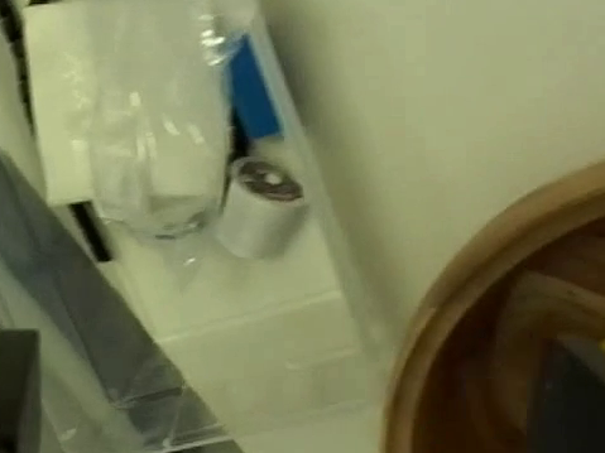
Q1. Please report the distance between the lens and pixel (526, 13).
A: 103.4 cm
B: 52.7 cm
A1. B

Q2. Quick one: pixel (216, 94) nearer the lens than pixel (331, 375)?
A: No
B: Yes
A2. B

Q3. Has pixel (374, 24) got more than 40 cm of space between it and the camera?
A: Yes
B: No
A3. A

